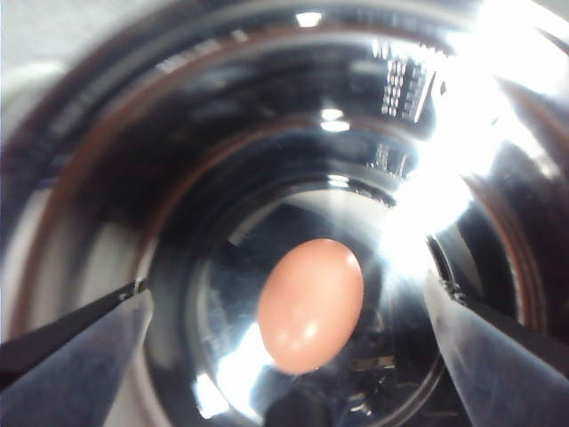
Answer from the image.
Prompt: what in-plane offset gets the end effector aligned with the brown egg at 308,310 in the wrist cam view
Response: Right: 0.7 centimeters and down: 1.9 centimeters.

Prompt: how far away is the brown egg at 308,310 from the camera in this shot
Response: Roughly 15.5 centimeters.

